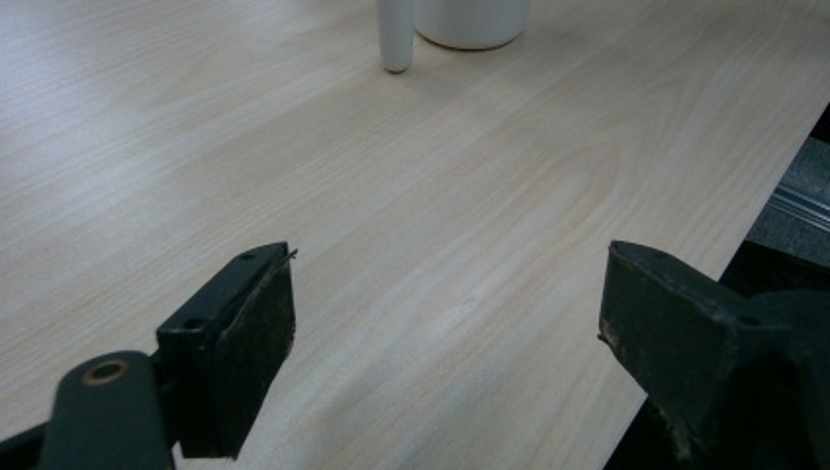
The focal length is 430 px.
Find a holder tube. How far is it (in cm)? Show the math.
Pixel: (392, 38)
Endpoints: (380, 37), (412, 37)
Apparent size = 412 − 380 = 32 px
Physical size ≈ 1.6 cm
Distance = focal length × physical size ÷ apparent size = 430 × 1.6 ÷ 32 = 21.5 cm
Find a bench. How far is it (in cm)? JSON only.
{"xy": [412, 196], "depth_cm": 17.4}
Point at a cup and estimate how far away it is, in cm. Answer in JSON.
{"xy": [472, 24], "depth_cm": 22.8}
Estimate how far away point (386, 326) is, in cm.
13.9
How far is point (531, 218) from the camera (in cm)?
16.8
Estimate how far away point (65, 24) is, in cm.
25.9
